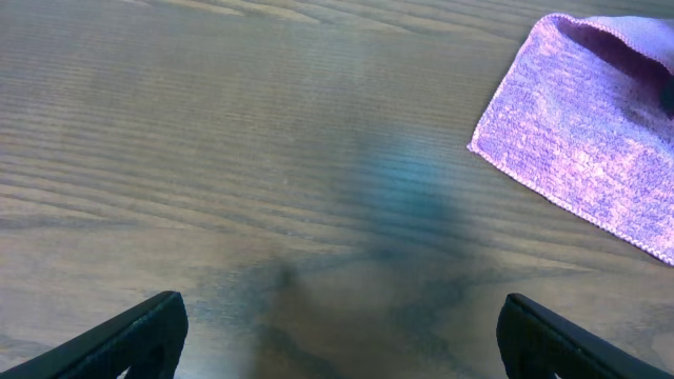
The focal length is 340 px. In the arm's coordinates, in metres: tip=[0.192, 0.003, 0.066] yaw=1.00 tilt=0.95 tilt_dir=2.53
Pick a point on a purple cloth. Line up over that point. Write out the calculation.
Purple cloth: at (574, 132)
Spot straight below the gripper: (328, 338)
Gap right in the image ≈ 0.161 m
Gap up in the image ≈ 0.127 m
Image right, in the arm's axes = (cos(yaw), sin(yaw)) = (cos(1.00), sin(1.00)) = (0.540, 0.841)
Image up, in the arm's axes = (-sin(yaw), cos(yaw)) = (-0.841, 0.540)
Move = gap right · image right + gap up · image up = 0.161 · (0.540, 0.841) + 0.127 · (-0.841, 0.540) = (-0.020, 0.204) m
New position = tip + move = (0.192, 0.003) + (-0.020, 0.204) = (0.172, 0.207) m
Distance to move = √((-0.020)² + 0.204²) = 0.205 m
Lined up to begin with (within 0.02 m)? 0.205 ≥ 0.02, so no
